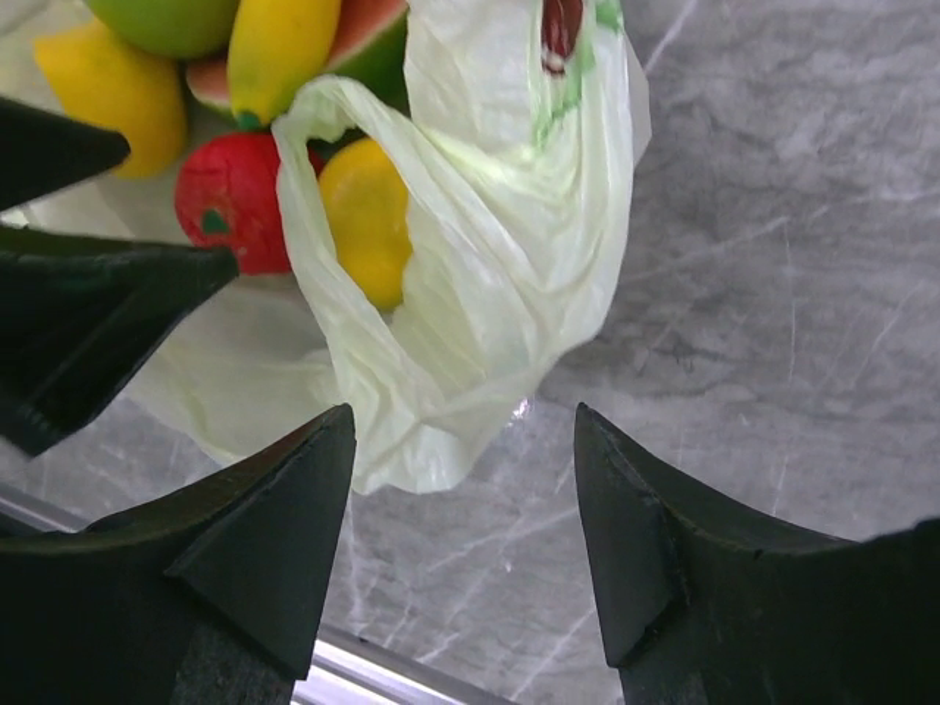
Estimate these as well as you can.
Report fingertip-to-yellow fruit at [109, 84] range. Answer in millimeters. 247 millimetres
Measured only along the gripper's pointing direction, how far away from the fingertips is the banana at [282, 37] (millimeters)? 148 millimetres
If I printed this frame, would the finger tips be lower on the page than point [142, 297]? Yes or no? Yes
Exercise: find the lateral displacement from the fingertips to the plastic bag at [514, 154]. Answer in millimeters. Right: 13 millimetres
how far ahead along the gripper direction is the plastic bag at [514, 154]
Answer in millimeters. 47 millimetres
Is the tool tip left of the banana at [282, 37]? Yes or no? No
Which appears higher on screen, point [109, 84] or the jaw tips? Point [109, 84]
